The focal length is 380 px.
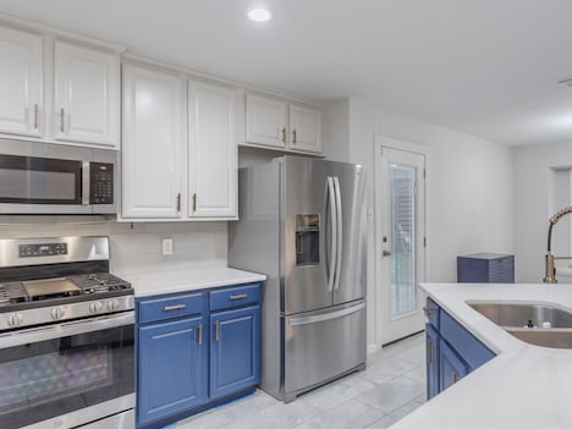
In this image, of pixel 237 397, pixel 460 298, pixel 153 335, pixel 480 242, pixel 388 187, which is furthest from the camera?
pixel 480 242

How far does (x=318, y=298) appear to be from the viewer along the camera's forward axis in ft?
9.57

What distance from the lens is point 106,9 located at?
2.06 metres

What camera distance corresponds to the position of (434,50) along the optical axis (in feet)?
8.14

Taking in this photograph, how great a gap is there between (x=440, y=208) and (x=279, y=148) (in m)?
2.27

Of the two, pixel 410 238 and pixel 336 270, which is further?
pixel 410 238

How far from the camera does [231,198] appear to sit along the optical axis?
3047 millimetres

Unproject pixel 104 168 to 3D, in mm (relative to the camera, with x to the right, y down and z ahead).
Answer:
(-1120, -289, 2435)

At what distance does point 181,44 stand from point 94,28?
0.49 metres

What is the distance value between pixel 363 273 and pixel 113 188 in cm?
202

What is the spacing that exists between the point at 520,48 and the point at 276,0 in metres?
1.64

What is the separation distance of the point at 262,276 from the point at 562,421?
7.34 feet

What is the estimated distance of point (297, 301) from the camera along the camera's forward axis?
110 inches

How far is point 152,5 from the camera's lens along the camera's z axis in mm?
2017

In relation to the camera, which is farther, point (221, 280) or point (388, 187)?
point (388, 187)

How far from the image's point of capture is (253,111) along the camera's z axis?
10.5ft

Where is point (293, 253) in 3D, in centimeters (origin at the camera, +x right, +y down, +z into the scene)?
(6, 28, 280)

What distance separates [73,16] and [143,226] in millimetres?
1420

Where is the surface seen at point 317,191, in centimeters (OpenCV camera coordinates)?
(24, -18, 290)

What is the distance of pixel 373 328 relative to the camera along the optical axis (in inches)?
144

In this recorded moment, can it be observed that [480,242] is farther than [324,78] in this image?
Yes

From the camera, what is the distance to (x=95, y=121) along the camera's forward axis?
7.89 feet

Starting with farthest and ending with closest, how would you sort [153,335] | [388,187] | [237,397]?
[388,187] > [237,397] > [153,335]
